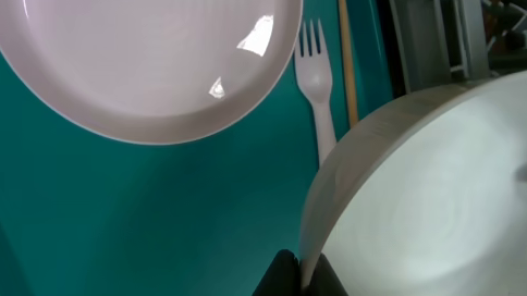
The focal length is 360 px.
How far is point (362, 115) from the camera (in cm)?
26.3
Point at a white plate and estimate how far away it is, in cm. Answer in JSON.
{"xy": [144, 32], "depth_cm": 22.9}
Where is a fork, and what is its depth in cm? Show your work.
Position in the image: (314, 71)
Endpoints: (304, 94), (331, 89)
Apparent size = sqrt((331 - 304)^2 + (94 - 89)^2) = 27 px
Actual size: about 2.0 cm
Distance from the camera = focal length * actual size / apparent size = 360 * 2.0 / 27 = 26.7 cm
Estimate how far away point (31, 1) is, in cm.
21.3
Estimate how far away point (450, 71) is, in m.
0.200
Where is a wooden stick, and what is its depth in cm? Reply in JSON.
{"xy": [347, 59], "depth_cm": 25.2}
